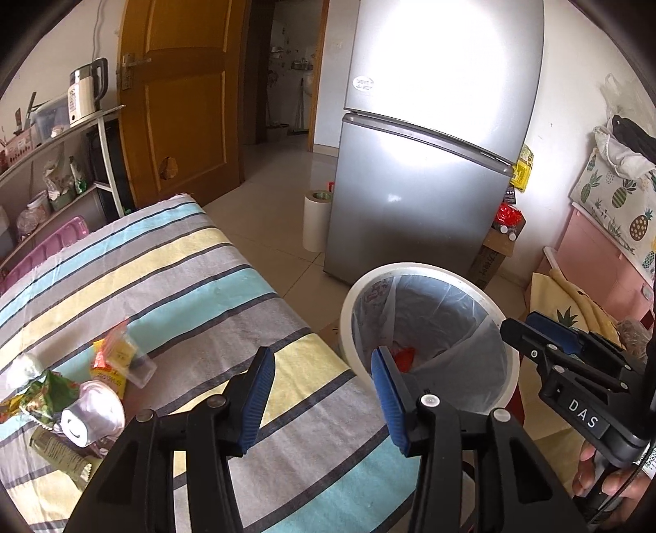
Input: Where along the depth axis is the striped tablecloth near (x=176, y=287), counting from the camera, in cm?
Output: 22.7 cm, roughly.
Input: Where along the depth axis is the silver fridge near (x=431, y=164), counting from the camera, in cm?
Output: 54.9 cm, roughly.
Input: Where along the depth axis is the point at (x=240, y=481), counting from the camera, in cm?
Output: 11.8 cm, roughly.
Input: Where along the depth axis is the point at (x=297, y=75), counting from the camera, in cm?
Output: 261.5 cm, roughly.
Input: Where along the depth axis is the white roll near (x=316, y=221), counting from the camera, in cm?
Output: 100.8 cm, roughly.
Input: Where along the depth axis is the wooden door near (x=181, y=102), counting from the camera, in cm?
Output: 84.5 cm, roughly.
